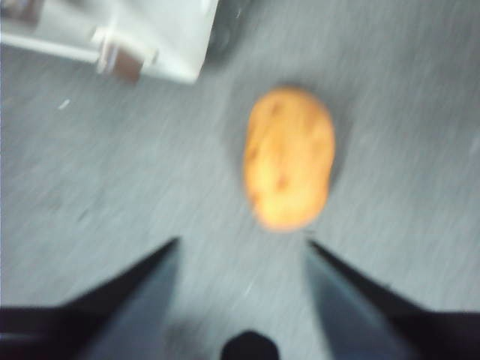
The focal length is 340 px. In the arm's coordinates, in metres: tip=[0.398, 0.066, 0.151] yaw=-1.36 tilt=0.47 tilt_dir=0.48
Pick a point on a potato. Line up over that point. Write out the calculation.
Potato: at (290, 159)
Spot straight below the gripper: (266, 224)
Offset right in the picture ≈ 0.019 m
Offset up in the picture ≈ 0.045 m
Picture right, in the arm's axes = (cos(yaw), sin(yaw)) = (cos(-1.36), sin(-1.36)) = (0.209, -0.978)
Picture up, in the arm's axes = (-sin(yaw), cos(yaw)) = (0.978, 0.209)
Move = offset right × picture right + offset up × picture up = 0.019 × (0.209, -0.978) + 0.045 × (0.978, 0.209) = (0.048, -0.009) m
New position = tip + move = (0.398, 0.066) + (0.048, -0.009) = (0.446, 0.057) m
Distance to move = √(0.048² + (-0.009)²) = 0.049 m
Already lined up (within 0.02 m)? 0.049 ≥ 0.02, so no
